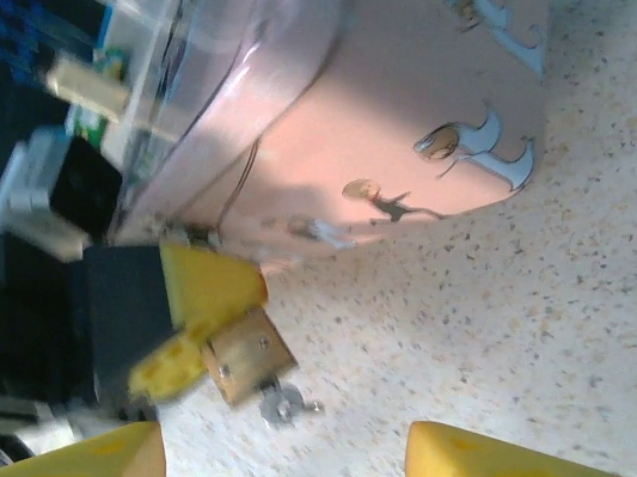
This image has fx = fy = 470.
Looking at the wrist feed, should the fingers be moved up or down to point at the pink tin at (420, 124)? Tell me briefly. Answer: Needs to go up.
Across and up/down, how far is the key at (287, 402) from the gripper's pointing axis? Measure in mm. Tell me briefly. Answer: Go 2 mm right and 42 mm down.
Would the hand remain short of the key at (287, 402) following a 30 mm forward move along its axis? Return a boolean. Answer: True
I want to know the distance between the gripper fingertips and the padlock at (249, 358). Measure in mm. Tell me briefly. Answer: roughly 78 mm
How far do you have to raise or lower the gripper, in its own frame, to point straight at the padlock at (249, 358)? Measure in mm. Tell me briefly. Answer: It's 31 mm down.
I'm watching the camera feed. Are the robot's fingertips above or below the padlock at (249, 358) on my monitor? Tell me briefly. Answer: The robot's fingertips appear below the padlock at (249, 358) in the frame.
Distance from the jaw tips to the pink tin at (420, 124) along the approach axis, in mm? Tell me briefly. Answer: I'd say 55 mm.
